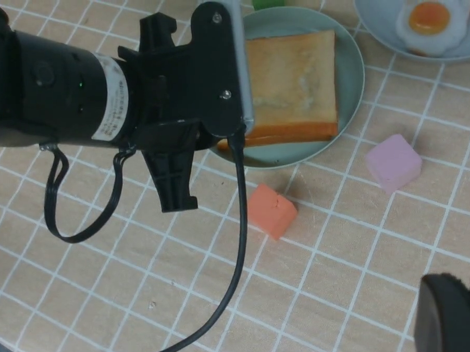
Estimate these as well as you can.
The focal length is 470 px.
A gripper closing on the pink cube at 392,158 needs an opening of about 41 millimetres.
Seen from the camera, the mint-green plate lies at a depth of 527 millimetres.
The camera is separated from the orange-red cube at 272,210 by 432 millimetres.
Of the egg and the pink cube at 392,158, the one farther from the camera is the egg.
